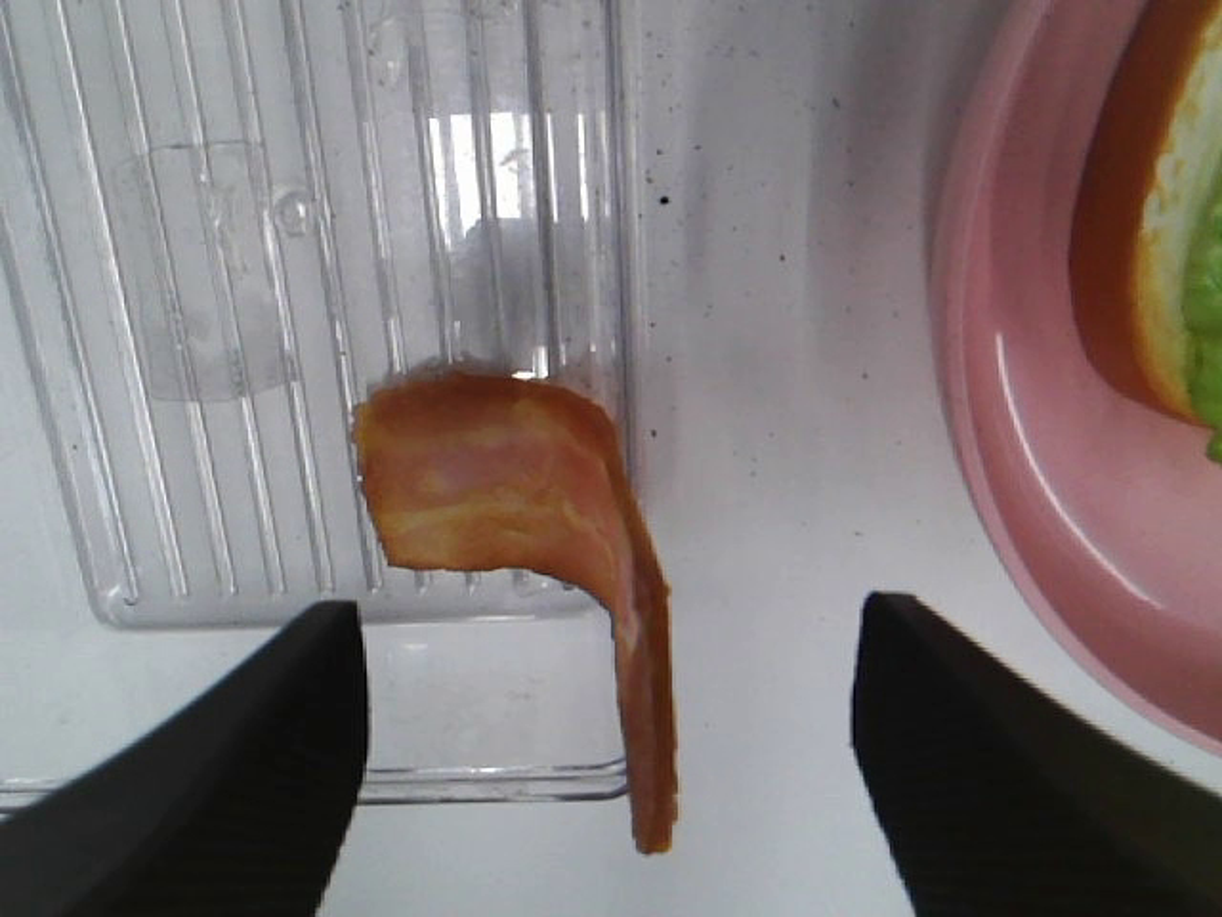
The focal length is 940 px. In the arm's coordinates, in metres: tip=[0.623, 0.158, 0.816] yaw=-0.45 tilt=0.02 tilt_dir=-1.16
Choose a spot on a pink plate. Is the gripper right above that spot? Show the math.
Pink plate: at (1096, 491)
Where the gripper would land: (602, 554)
Error right in the image: about 0.104 m
Error up in the image: about -0.011 m, after correcting for the viewing angle (in raw pixels, the point is above the landing spot)
Image right, in the arm's axes = (cos(yaw), sin(yaw)) = (cos(-0.45), sin(-0.45)) = (0.900, -0.435)
Image up, in the arm's axes = (-sin(yaw), cos(yaw)) = (0.435, 0.900)
Move = error right * image right + error up * image up = 0.104 * (0.900, -0.435) + (-0.011) * (0.435, 0.900) = (0.089, -0.055) m
Target = tip + move = (0.623, 0.158) + (0.089, -0.055) = (0.712, 0.103) m
Distance to move = sqrt(0.089^2 + (-0.055)^2) = 0.105 m
Lined up (within 0.02 m)? 0.105 >= 0.02, so no
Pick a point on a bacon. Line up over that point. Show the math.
Bacon: at (489, 472)
Where the gripper would land: (602, 554)
Error right in the image: about -0.022 m
Error up in the image: about -0.012 m, after correcting for the viewing angle (in raw pixels, the point is above the landing spot)
Image right, in the arm's axes = (cos(yaw), sin(yaw)) = (cos(-0.45), sin(-0.45)) = (0.900, -0.435)
Image up, in the arm's axes = (-sin(yaw), cos(yaw)) = (0.435, 0.900)
Move = error right * image right + error up * image up = -0.022 * (0.900, -0.435) + (-0.012) * (0.435, 0.900) = (-0.025, -0.001) m
Target = tip + move = (0.623, 0.158) + (-0.025, -0.001) = (0.598, 0.157) m
Distance to move = sqrt((-0.025)^2 + (-0.001)^2) = 0.025 m
Lined up before the move (within 0.02 m)? 0.025 >= 0.02, so no
